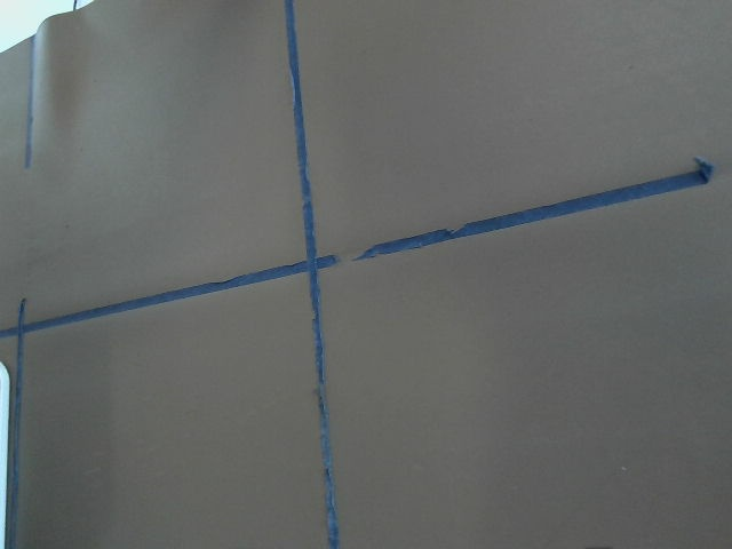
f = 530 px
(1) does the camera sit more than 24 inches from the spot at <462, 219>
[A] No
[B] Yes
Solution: A
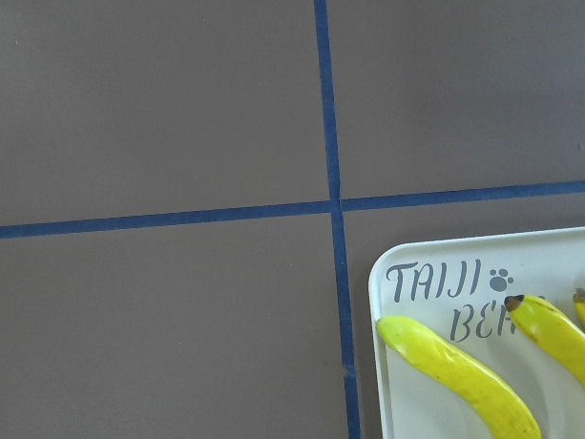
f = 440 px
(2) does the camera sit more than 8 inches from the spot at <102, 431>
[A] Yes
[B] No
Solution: A
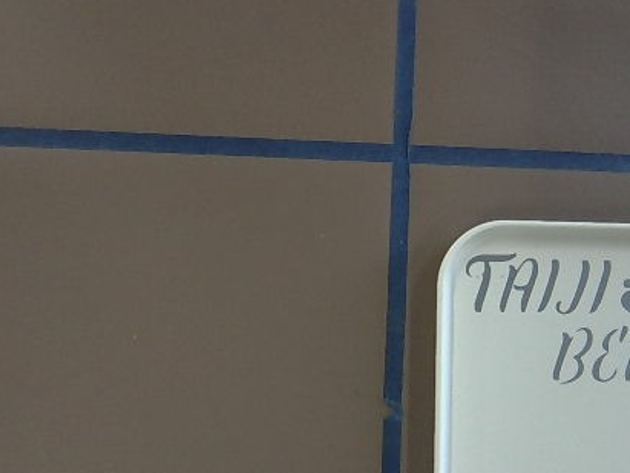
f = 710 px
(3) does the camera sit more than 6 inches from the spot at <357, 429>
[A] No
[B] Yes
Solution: B
